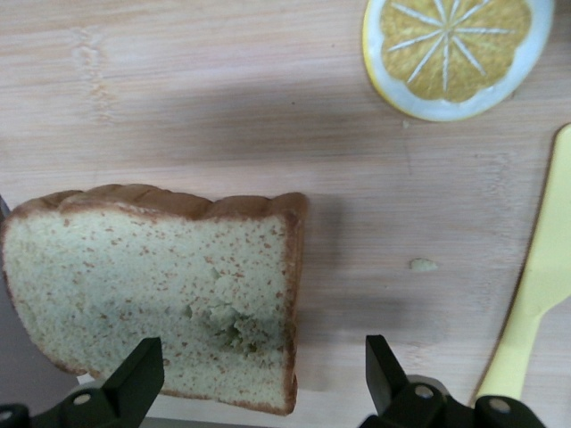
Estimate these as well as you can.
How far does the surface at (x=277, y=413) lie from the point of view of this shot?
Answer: Somewhere near 17.9 centimetres.
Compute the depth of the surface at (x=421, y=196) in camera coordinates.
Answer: It's about 14.0 centimetres away.
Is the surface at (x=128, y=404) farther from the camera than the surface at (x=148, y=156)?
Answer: No
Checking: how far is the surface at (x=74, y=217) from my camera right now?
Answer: Its depth is about 14.7 centimetres.
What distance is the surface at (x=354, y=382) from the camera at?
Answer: 18.5 centimetres.
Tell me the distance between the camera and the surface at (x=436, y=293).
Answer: Roughly 15.6 centimetres.
